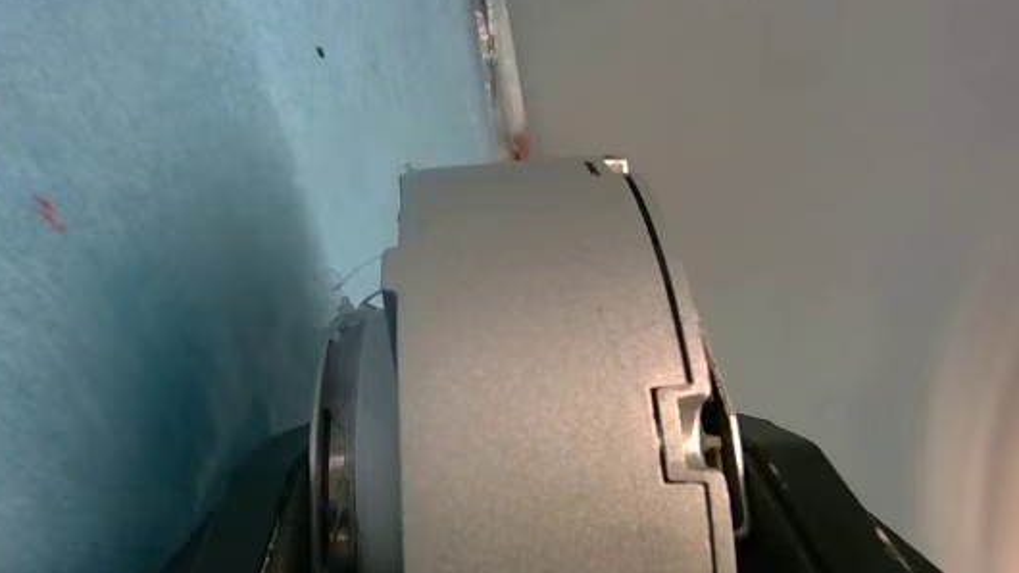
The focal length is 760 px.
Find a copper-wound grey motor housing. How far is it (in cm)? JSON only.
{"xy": [527, 450], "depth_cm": 6.8}
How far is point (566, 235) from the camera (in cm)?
8.0
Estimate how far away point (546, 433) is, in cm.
6.8
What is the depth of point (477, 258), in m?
0.078
